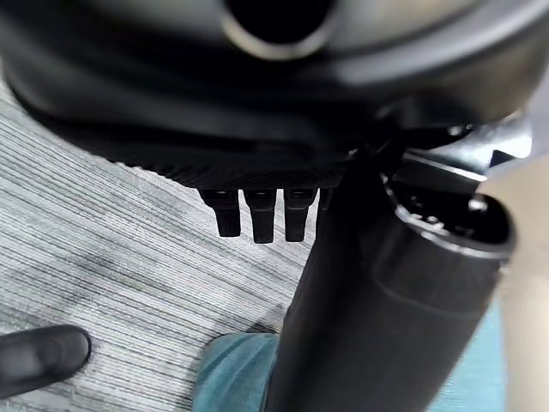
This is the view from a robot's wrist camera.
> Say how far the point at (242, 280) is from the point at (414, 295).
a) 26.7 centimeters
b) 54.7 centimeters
b
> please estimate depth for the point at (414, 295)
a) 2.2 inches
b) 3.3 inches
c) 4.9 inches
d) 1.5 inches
a
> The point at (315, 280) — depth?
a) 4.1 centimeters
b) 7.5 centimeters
b
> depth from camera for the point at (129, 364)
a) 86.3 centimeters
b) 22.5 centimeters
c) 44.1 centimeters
c
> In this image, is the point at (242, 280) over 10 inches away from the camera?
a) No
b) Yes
b
